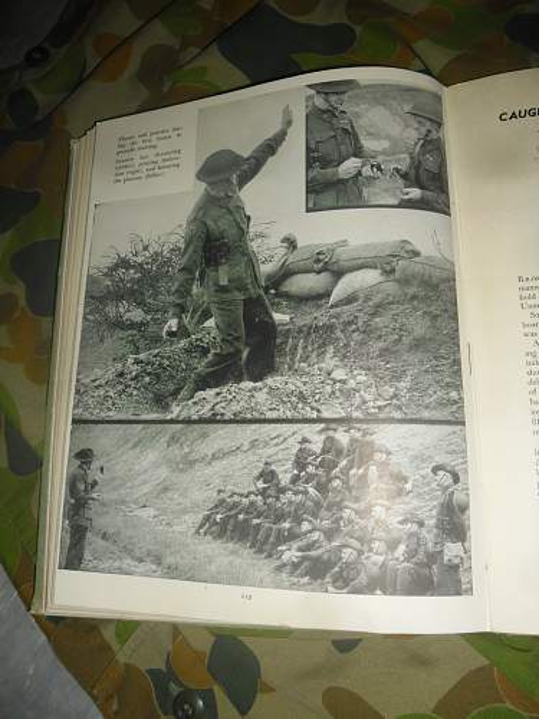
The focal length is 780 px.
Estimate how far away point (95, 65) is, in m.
0.41
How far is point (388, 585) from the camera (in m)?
0.33
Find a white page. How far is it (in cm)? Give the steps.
Location: (303, 223)
Edge pixels: (222, 98), (282, 624)
Size in pixels = sqrt((282 - 222)**2 + (624 - 98)**2) = 529 px
Physical size ~ 23.2 cm
Depth = focal length * physical size / size in pixels = 780 * 23.2 / 529 = 34.2 cm
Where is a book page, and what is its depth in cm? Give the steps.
Location: (269, 367)
Edge pixels: (260, 621), (282, 82)
Size in pixels = sqrt((282 - 260)**2 + (621 - 82)**2) = 539 px
Physical size ~ 24.4 cm
Depth = focal length * physical size / size in pixels = 780 * 24.4 / 539 = 35.3 cm
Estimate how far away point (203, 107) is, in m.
0.39
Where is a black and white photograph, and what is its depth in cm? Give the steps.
Location: (272, 506)
Edge pixels: (65, 498), (467, 512)
Size in pixels = sqrt((467 - 65)**2 + (512 - 498)**2) = 402 px
Physical size ~ 17.5 cm
Depth = focal length * physical size / size in pixels = 780 * 17.5 / 402 = 34.0 cm
